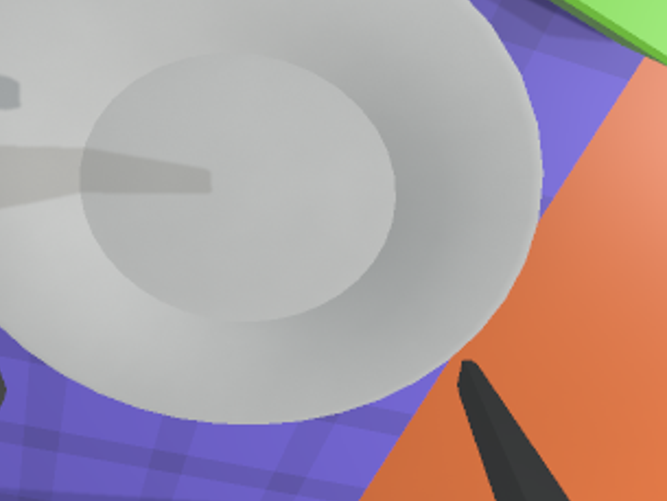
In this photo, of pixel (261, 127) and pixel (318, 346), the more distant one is pixel (318, 346).
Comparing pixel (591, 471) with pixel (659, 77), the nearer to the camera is pixel (659, 77).
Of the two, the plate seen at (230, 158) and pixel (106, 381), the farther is pixel (106, 381).
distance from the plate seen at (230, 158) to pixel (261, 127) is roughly 14 mm
